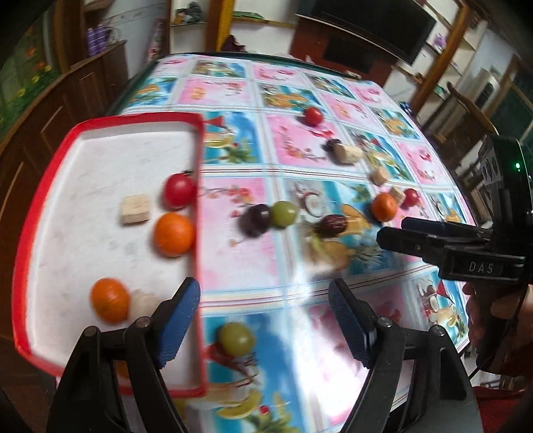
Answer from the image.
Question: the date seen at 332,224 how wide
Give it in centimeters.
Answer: ~2.4 cm

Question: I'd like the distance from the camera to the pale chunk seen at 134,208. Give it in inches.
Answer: ~6.1 in

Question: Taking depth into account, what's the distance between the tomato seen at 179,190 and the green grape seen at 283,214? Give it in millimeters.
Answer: ~99 mm

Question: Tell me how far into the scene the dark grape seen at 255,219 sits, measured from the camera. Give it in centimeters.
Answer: ~18.0 cm

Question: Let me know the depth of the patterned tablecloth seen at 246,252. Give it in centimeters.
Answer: ~18.6 cm

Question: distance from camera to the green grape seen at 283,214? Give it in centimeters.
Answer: ~19.0 cm

